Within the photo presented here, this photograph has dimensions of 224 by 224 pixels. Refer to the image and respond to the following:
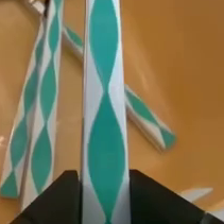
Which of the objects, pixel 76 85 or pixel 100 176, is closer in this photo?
pixel 100 176

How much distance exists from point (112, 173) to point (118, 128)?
0.012 meters

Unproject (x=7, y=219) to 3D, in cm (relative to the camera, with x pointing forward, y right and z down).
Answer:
(16.6, -5.2, 5.4)

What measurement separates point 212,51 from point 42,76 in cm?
9.1

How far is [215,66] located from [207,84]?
1.1 centimetres

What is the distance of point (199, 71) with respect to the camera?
7.86 inches

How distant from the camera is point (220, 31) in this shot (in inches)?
7.28

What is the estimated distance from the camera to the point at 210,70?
0.193 metres

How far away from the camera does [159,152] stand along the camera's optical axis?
0.196m

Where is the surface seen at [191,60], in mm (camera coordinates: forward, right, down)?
(202, 44, -29)

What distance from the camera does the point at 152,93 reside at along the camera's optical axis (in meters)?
0.211

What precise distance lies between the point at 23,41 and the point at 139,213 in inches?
5.49

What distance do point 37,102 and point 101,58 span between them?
71 millimetres

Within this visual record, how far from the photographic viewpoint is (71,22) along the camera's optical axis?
0.200 metres

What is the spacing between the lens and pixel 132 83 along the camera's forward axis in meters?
0.208

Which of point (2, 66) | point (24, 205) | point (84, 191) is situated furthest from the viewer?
point (2, 66)

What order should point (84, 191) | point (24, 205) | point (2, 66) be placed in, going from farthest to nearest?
1. point (2, 66)
2. point (24, 205)
3. point (84, 191)

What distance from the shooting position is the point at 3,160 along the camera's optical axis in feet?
0.569

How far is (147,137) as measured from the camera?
7.77 inches

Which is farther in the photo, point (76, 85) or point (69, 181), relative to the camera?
point (76, 85)

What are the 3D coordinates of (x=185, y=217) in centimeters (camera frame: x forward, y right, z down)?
(7.4, 1.5, 2.2)

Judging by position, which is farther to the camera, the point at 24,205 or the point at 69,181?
the point at 24,205
